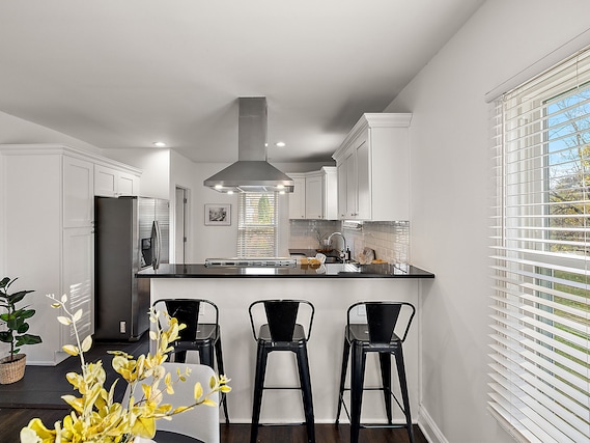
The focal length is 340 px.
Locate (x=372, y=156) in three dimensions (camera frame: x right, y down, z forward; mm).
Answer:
(616, -521, 2749)

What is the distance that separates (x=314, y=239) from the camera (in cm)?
636

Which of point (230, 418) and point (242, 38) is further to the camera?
point (230, 418)

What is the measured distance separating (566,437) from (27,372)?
4.09m

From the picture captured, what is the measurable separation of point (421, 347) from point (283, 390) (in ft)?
3.56

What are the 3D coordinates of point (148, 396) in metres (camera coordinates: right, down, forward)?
(-0.32, 0.38, 0.74)

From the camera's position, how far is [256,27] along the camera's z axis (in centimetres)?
191

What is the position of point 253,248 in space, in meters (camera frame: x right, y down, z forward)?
(-0.78, 0.50, 6.31)

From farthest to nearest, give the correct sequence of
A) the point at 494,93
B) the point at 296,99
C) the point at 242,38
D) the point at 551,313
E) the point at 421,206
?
the point at 296,99 > the point at 421,206 > the point at 242,38 > the point at 494,93 > the point at 551,313

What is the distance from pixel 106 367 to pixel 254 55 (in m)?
3.10

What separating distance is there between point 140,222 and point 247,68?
252 centimetres

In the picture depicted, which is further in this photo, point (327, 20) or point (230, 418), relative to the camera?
point (230, 418)

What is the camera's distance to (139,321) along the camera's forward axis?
3.99 m

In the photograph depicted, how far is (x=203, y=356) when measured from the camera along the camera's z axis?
2183 mm

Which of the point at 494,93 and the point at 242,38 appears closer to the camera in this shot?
the point at 494,93

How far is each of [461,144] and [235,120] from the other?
95.2 inches

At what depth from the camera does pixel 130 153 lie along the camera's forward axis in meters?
5.08

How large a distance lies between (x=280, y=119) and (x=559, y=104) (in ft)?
8.66

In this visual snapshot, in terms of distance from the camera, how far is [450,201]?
2098mm

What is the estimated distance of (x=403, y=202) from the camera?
278 centimetres

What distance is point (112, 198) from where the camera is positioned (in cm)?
396

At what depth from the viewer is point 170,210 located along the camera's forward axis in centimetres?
508

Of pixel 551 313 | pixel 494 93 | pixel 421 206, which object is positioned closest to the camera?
pixel 551 313
